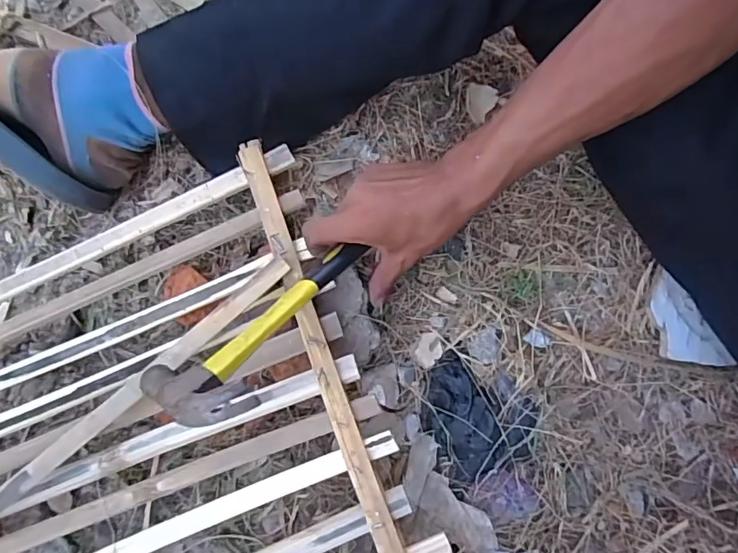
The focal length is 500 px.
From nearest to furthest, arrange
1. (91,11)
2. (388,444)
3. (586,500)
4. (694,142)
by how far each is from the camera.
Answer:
1. (694,142)
2. (388,444)
3. (586,500)
4. (91,11)

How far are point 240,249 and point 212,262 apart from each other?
2.9 centimetres

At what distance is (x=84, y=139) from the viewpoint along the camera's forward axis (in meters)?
0.428

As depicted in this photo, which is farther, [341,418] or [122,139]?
[122,139]

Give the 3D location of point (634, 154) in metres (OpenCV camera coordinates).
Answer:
(0.190, -0.087, 0.355)

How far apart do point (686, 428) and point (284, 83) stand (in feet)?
1.473

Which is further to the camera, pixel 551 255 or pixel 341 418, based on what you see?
pixel 551 255

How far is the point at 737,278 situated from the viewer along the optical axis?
37.0 centimetres

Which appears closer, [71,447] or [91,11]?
[71,447]

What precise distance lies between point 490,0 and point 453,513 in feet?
1.294

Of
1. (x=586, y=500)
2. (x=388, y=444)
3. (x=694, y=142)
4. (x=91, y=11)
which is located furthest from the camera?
(x=91, y=11)

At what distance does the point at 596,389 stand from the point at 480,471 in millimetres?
123

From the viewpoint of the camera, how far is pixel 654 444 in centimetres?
43.0

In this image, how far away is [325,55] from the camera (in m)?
0.386

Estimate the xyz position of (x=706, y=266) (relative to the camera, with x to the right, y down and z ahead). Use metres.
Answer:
(0.258, -0.007, 0.380)

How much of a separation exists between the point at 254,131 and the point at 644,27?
305 mm

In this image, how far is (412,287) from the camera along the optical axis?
0.445 m

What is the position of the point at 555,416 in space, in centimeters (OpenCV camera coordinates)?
(16.1, 12.2, 43.1)

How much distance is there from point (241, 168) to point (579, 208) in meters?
0.302

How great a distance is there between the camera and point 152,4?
1.645 ft

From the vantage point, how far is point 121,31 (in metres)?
0.509

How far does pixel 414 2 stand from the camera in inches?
14.08

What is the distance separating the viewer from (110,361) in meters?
0.467
